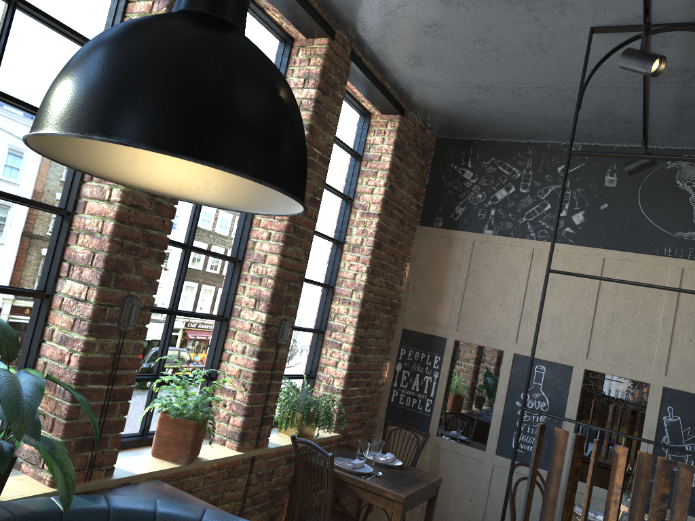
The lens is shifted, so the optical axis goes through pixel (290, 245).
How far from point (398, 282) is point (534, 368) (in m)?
1.20

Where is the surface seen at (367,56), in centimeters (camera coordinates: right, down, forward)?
(49, -122, 387)

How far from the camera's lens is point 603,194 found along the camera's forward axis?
175 inches

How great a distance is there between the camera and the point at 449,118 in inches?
184

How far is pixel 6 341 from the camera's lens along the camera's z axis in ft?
6.50

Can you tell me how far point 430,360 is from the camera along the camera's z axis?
483 centimetres

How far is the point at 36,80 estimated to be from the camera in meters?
2.26

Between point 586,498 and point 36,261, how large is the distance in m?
2.53

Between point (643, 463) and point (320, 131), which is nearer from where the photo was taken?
point (643, 463)

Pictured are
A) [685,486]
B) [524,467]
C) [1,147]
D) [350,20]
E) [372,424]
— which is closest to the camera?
[1,147]

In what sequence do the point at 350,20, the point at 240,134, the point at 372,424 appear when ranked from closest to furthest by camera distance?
the point at 240,134, the point at 350,20, the point at 372,424

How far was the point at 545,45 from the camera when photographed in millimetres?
3249

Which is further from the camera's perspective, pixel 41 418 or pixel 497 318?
pixel 497 318

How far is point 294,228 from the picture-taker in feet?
11.2

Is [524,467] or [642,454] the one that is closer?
[642,454]

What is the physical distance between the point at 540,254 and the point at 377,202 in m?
1.33

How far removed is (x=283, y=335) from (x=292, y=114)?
8.08 ft

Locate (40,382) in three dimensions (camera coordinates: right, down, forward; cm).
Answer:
(-78, 43, 187)

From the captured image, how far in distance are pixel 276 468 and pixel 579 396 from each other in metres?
2.25

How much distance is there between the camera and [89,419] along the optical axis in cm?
214

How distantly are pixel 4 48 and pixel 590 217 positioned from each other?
4032 millimetres

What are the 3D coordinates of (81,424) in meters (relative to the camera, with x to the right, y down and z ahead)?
(-0.80, 0.69, 2.30)

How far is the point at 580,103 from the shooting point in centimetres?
294
